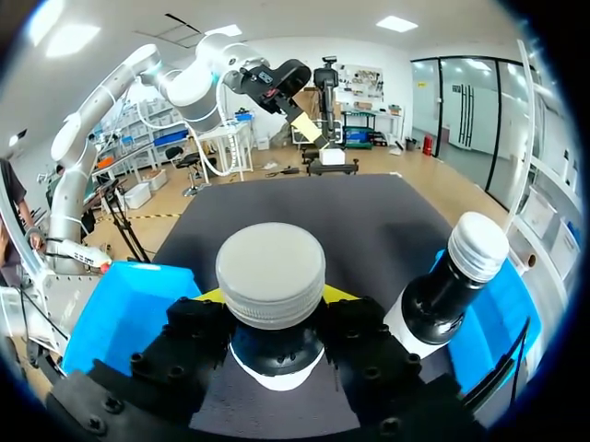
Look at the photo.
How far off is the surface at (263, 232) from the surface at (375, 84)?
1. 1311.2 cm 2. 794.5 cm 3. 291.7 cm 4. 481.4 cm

4. 481.4 cm

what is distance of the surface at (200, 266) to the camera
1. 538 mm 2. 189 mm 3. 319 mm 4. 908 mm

3. 319 mm

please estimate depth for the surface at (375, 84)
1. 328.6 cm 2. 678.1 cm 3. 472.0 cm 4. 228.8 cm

1. 328.6 cm

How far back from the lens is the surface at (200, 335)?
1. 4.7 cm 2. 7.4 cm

2. 7.4 cm

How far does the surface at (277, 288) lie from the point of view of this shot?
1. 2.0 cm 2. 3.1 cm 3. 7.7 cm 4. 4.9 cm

3. 7.7 cm

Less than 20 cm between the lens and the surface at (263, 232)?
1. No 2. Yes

2. Yes

